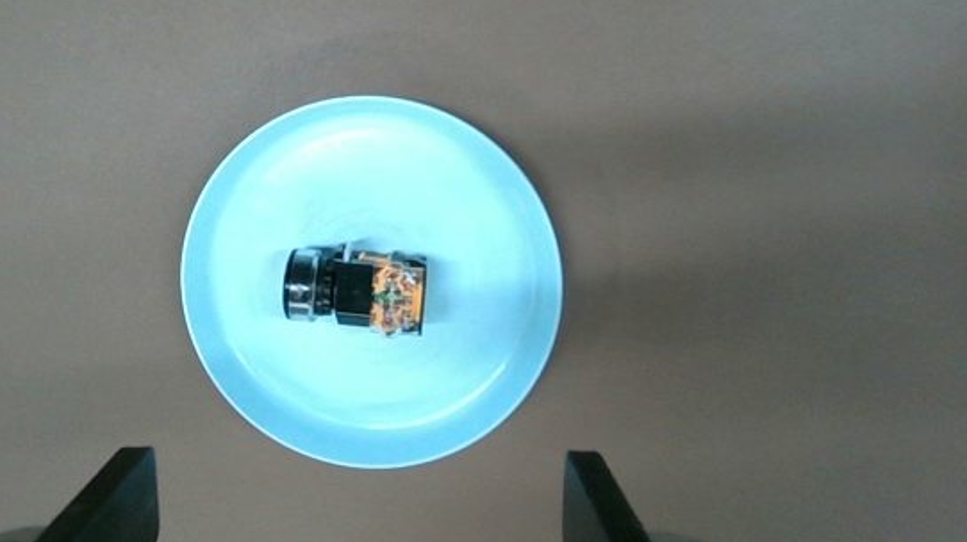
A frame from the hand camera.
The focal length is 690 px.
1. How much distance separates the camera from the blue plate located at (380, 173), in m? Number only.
0.342
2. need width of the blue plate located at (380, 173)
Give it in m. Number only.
0.186
